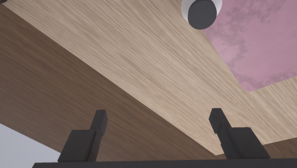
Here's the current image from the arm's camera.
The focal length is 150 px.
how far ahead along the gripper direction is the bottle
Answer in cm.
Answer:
About 8.2 cm
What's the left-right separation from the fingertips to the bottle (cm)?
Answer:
Right: 4.8 cm
